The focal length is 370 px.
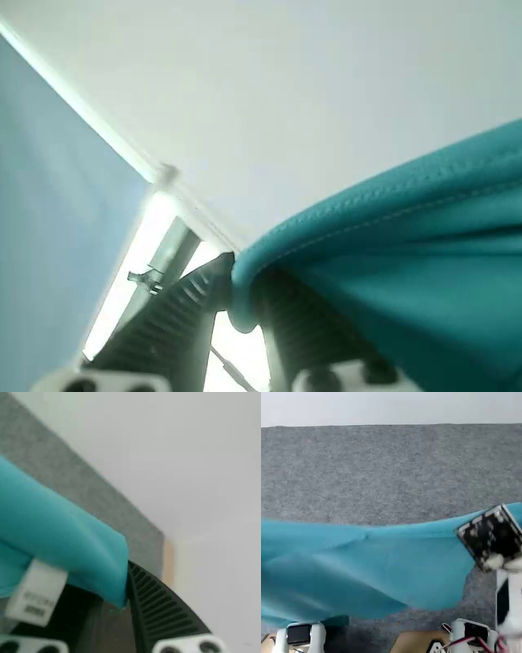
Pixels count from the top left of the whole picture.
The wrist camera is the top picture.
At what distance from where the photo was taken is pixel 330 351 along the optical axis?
0.281 ft

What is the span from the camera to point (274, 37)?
516mm

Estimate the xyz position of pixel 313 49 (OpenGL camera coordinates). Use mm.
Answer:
(72, 199, -498)

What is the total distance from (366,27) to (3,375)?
37.21 inches

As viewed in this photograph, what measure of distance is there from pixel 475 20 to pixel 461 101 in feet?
0.324

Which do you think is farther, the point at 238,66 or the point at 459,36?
the point at 238,66

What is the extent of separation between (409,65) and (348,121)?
98 millimetres

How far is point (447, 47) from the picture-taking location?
0.446 m

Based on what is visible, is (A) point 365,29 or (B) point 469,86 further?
(A) point 365,29

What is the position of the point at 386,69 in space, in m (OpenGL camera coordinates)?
(0.159, 0.160, -0.466)

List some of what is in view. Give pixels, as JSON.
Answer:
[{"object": "teal shirt", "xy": [393, 246]}]

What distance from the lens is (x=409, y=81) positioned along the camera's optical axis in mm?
456

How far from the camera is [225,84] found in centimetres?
53.0

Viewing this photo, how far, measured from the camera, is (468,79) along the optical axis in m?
0.436

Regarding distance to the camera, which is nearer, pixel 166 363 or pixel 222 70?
pixel 166 363

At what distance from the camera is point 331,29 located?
1.618 ft

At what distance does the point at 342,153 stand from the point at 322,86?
9.5cm

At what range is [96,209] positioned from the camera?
2.326ft
